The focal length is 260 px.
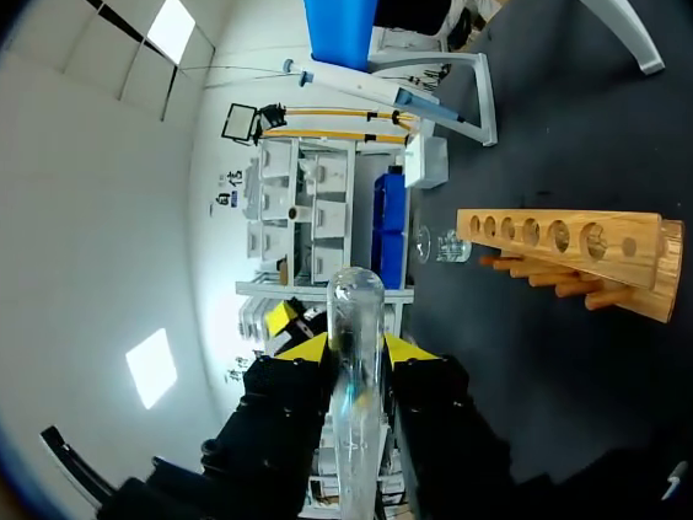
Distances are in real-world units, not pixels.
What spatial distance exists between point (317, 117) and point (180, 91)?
1455 mm

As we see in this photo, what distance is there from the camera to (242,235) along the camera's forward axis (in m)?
2.398

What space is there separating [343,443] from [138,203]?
2283 mm

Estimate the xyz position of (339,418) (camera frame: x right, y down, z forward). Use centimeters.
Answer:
(-0.4, 8.4, 11.8)

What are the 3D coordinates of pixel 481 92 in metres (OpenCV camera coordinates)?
(0.209, -0.258, 0.302)

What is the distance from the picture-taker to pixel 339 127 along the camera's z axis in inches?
84.88

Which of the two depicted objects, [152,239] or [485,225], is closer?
[485,225]

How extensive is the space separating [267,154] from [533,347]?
192.8cm

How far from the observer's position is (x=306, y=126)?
7.063 ft

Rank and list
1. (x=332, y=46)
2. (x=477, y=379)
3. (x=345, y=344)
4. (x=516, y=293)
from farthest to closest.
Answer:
(x=477, y=379), (x=516, y=293), (x=332, y=46), (x=345, y=344)

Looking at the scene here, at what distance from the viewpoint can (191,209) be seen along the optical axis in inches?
92.25

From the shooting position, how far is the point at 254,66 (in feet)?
6.827

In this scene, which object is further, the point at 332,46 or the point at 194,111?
the point at 194,111

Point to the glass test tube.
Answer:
(355, 305)

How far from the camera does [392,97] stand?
251mm

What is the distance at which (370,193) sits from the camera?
234.5cm

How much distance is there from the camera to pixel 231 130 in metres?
1.466

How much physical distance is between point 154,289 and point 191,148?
148.8 cm
